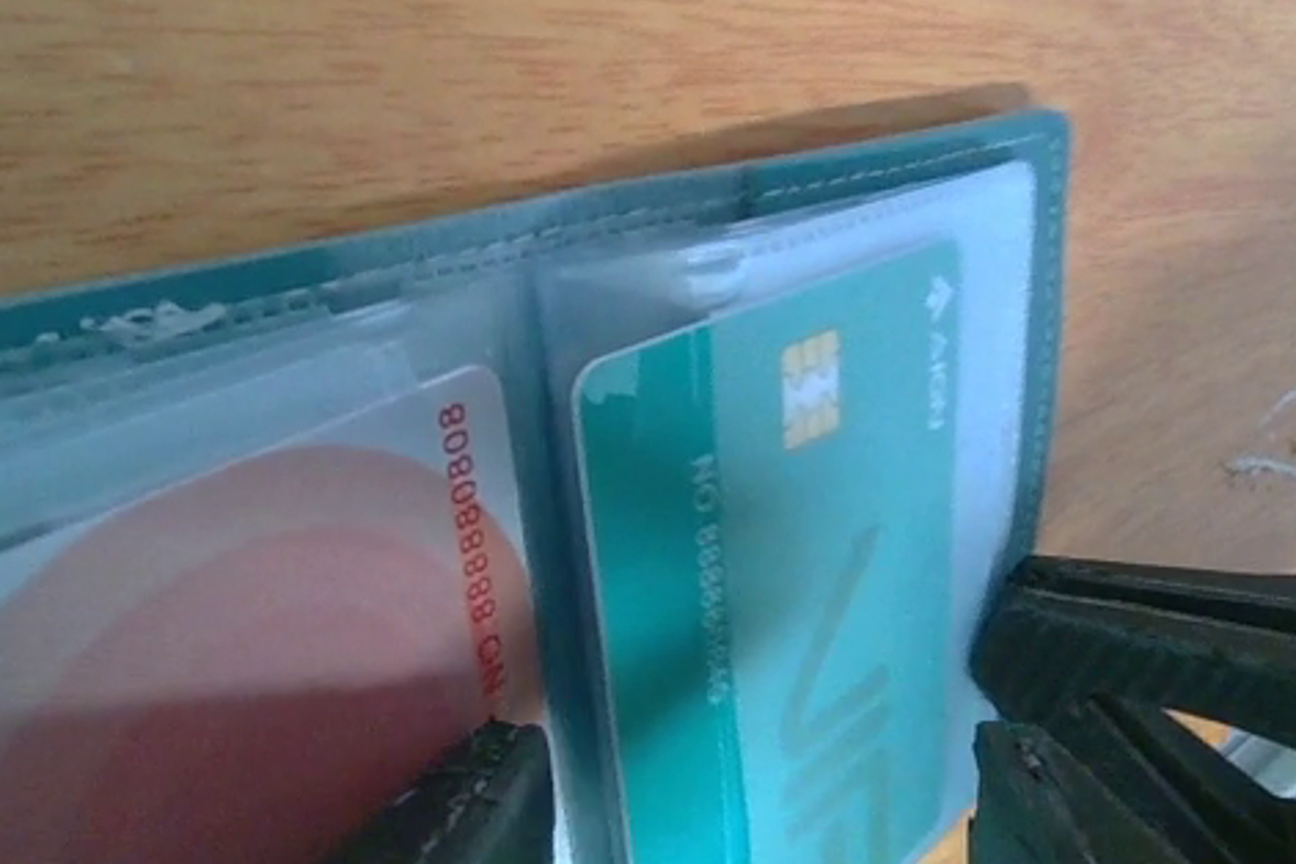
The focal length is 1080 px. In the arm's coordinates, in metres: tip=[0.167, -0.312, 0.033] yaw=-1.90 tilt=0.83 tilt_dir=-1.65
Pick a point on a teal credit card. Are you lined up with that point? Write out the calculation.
Teal credit card: pixel (766, 447)
Where the gripper would land if lowered straight down: (651, 721)
Gap right in the picture ≈ 0.015 m
Gap up in the picture ≈ 0.025 m
Picture right, in the arm's axes = (cos(yaw), sin(yaw)) = (cos(-1.90), sin(-1.90)) = (-0.323, -0.946)
Picture up, in the arm's axes = (-sin(yaw), cos(yaw)) = (0.946, -0.323)
Move = gap right × picture right + gap up × picture up = 0.015 × (-0.323, -0.946) + 0.025 × (0.946, -0.323) = (0.019, -0.022) m
Target = tip + move = (0.167, -0.312) + (0.019, -0.022) = (0.186, -0.334) m
Distance to move = √(0.019² + (-0.022)²) = 0.029 m
Lined up (within 0.02 m)? 0.029 ≥ 0.02, so no
